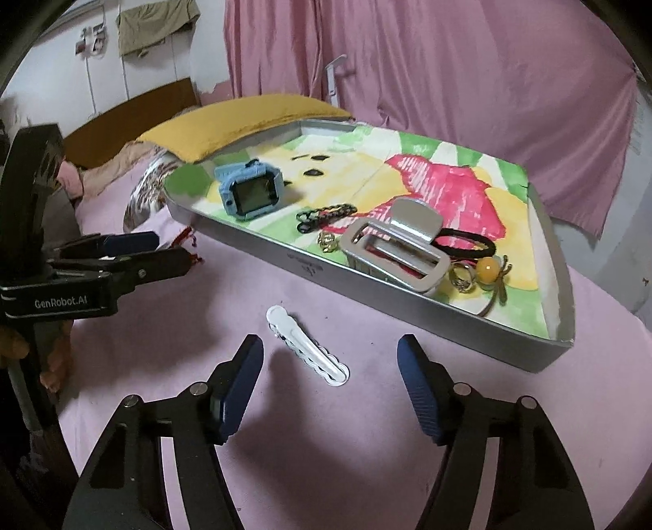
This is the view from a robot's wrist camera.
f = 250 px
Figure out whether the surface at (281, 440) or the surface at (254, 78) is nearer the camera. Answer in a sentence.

Of the surface at (254, 78) and the surface at (281, 440), the lower depth value goes to the surface at (281, 440).

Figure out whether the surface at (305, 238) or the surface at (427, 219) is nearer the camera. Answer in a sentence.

Of the surface at (427, 219) and the surface at (305, 238), the lower depth value goes to the surface at (427, 219).

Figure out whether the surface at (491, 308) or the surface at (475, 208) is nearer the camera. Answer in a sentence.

Of the surface at (475, 208) and the surface at (491, 308), the lower depth value goes to the surface at (491, 308).

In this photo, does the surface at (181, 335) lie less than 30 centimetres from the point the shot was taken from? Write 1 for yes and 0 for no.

1

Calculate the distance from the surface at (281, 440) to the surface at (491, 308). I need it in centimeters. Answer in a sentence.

The segment joining the surface at (281, 440) and the surface at (491, 308) has a length of 14.5 centimetres.

